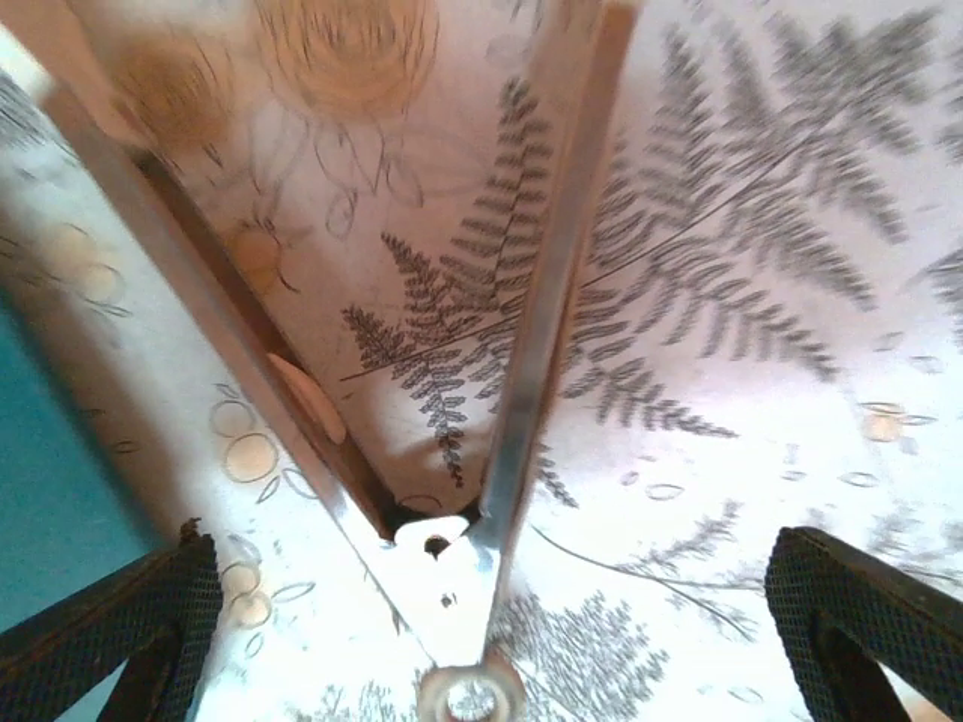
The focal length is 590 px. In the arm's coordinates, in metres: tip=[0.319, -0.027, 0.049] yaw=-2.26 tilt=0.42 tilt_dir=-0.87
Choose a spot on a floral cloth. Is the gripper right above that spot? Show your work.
Floral cloth: at (763, 369)
Going straight down, the gripper lands at: (484, 514)
Gap right in the picture: about 0.070 m
Gap up in the picture: about 0.028 m
Picture right, in the arm's axes = (cos(yaw), sin(yaw)) = (cos(-2.26), sin(-2.26)) = (-0.636, -0.772)
Picture up, in the arm's axes = (-sin(yaw), cos(yaw)) = (0.772, -0.636)
Move = gap right * picture right + gap up * picture up = 0.070 * (-0.636, -0.772) + 0.028 * (0.772, -0.636) = (-0.023, -0.072) m
New position = tip + move = (0.319, -0.027) + (-0.023, -0.072) = (0.296, -0.099) m
Length of the move = sqrt((-0.023)^2 + (-0.072)^2) = 0.076 m
Lined up (within 0.02 m)? 0.076 >= 0.02, so no
